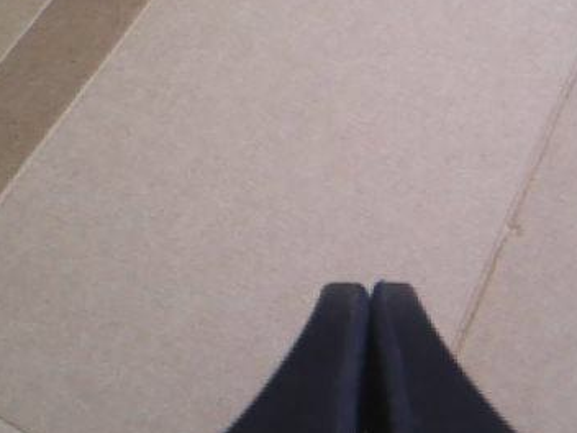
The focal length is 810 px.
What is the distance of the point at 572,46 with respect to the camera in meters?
0.286

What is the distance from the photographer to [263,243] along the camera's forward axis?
0.268 m

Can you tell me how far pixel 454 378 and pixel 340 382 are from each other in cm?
1.3

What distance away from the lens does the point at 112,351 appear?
0.262 meters

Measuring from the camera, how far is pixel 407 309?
110mm

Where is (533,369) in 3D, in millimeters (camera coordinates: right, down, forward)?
(74, 46, 247)

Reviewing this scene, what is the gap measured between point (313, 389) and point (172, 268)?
0.184 metres

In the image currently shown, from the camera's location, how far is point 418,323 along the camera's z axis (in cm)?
10.6

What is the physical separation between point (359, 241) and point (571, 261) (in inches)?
2.70

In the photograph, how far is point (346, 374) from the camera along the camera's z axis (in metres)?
0.093

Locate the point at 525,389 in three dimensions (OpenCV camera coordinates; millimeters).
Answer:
(71, 52, 245)

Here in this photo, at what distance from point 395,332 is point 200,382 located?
0.527ft

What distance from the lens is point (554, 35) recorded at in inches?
11.37

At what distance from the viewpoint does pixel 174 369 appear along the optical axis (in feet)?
0.842

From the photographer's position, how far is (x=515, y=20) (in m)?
0.293

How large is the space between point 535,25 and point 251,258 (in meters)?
0.136

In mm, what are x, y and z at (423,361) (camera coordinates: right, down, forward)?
(16, 17, 96)

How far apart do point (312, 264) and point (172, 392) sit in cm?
5.6
